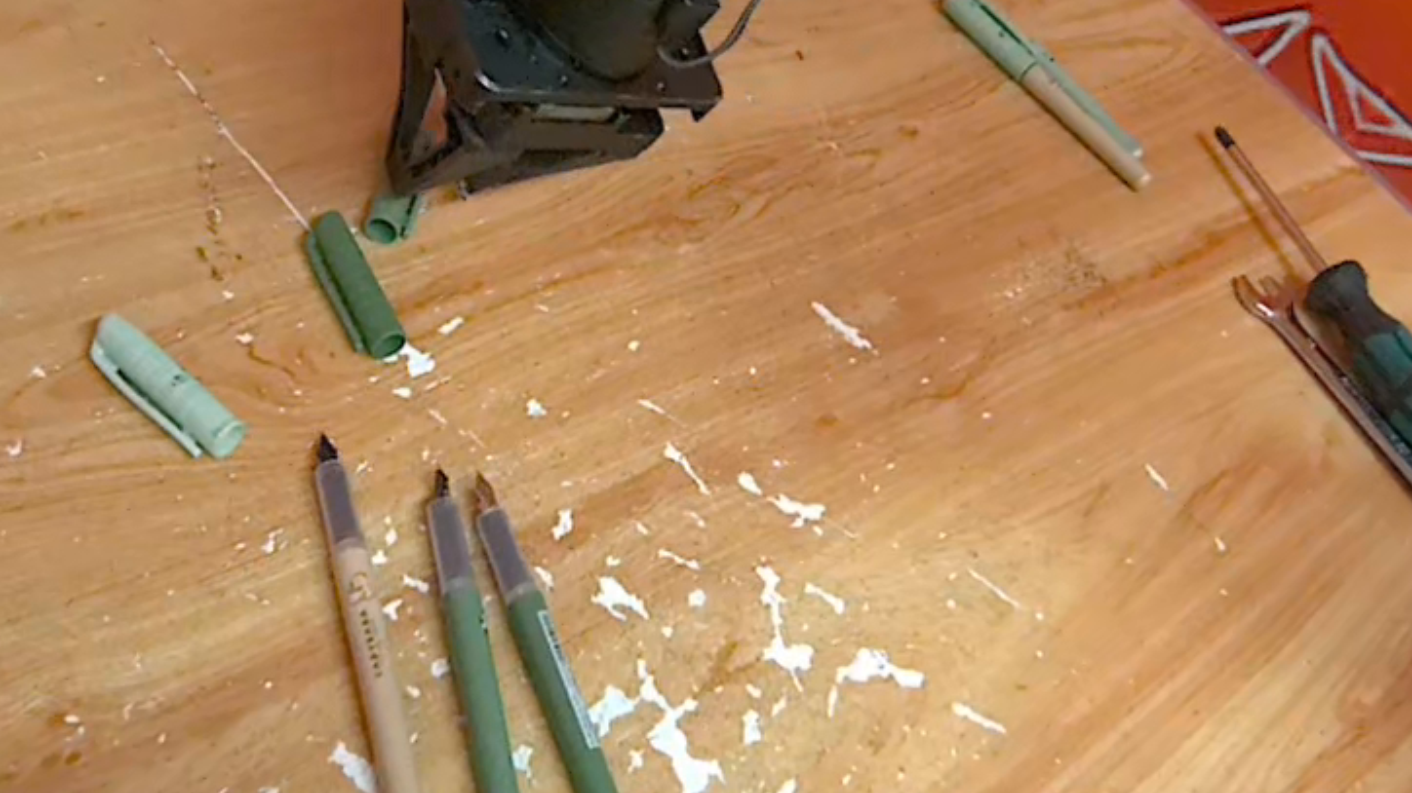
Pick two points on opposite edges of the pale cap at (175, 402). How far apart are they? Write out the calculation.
Real span: about 6.0 cm
Edges: (92, 329), (233, 453)
Apparent span = sqrt((233 - 92)^2 + (453 - 329)^2) = 188 px
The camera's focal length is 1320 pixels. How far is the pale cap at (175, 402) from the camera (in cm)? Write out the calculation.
Distance = focal length * real span / apparent span = 1320 * 6.0 / 188 = 42.1 cm
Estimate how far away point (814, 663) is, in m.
0.43
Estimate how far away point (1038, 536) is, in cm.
49.7
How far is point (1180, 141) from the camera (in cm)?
68.8
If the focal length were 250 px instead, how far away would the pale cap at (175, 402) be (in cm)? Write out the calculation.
Distance = focal length * real span / apparent span = 250 * 6.0 / 188 = 8.0 cm
